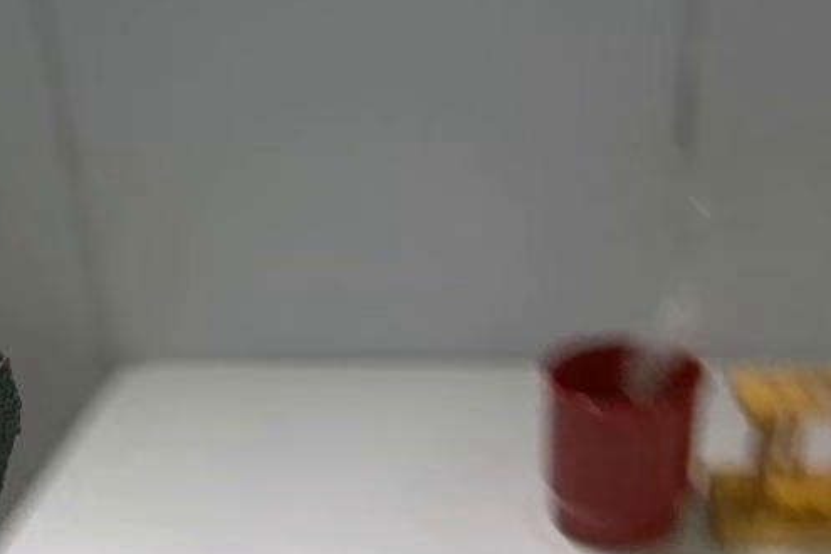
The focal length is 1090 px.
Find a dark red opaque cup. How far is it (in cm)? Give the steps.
Position in the image: (618, 435)
Edge pixels: (623, 341), (623, 548)
Span in pixels = 548 - 341 = 207 px
Physical span ≈ 11.0 cm
Depth = focal length × physical span / span in pixels = 1090 × 11.0 / 207 = 57.9 cm
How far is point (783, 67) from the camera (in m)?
0.641
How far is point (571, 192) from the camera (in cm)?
70.1
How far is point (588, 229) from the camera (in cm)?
71.2
